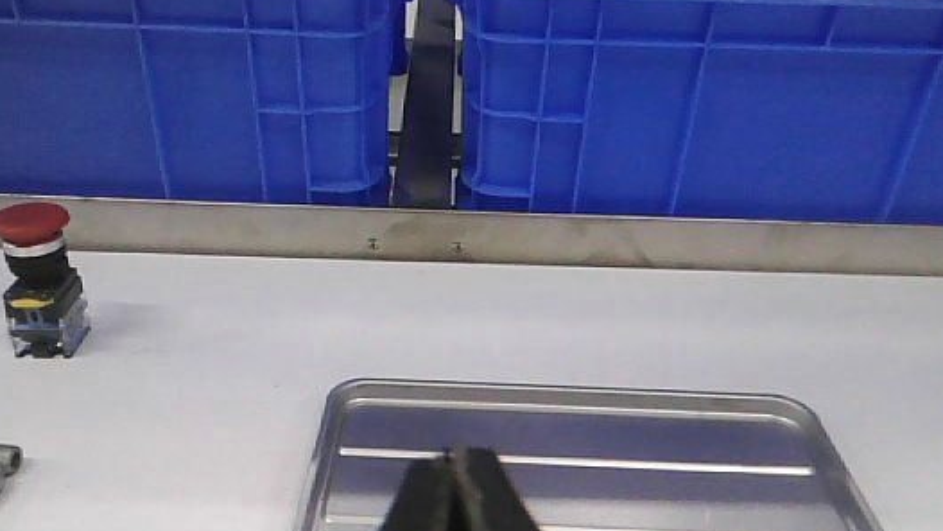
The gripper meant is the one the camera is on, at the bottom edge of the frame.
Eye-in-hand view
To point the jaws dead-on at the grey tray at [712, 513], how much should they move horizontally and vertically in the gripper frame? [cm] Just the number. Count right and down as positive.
[11.2, 15.4]
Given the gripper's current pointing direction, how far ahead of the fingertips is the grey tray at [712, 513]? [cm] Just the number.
22.0
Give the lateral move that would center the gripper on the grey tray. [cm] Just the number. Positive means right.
11.2
